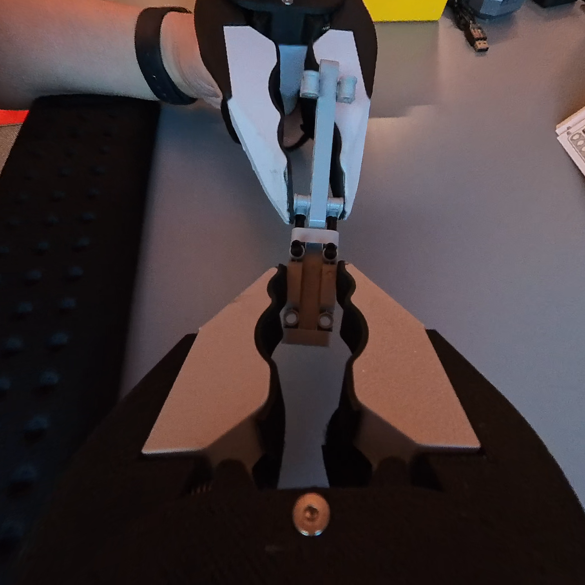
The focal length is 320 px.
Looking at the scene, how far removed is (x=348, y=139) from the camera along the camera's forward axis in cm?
15.6

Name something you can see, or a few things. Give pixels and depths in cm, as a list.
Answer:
- black perforated mat [42,243]: 21.3 cm
- grey table [470,284]: 21.1 cm
- grey-tan block [309,303]: 14.6 cm
- black wristband [156,56]: 24.8 cm
- long grey beam [323,138]: 14.2 cm

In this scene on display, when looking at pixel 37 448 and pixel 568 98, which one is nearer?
pixel 37 448

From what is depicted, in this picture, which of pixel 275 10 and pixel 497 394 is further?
pixel 275 10

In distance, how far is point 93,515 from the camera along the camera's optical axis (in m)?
0.06

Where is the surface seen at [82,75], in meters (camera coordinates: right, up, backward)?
(-0.163, 0.171, -0.264)

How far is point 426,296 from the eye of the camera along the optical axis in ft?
0.69

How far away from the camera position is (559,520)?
0.05m

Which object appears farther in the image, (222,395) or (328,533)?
(222,395)

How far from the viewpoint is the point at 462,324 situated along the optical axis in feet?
0.65

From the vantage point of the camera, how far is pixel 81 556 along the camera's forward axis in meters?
0.05

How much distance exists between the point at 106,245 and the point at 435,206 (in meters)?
0.24

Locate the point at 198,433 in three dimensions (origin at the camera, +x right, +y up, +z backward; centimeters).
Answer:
(-1.9, -3.0, -6.8)

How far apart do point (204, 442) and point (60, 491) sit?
26mm

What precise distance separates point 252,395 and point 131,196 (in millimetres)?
217

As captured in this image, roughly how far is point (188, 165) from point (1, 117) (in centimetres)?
65.8

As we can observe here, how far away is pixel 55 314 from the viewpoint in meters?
0.19

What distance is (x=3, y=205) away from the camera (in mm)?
228
